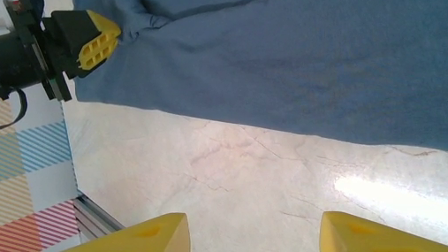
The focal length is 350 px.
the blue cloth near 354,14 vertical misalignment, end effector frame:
up by 26 mm
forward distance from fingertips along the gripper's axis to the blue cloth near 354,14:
144 mm
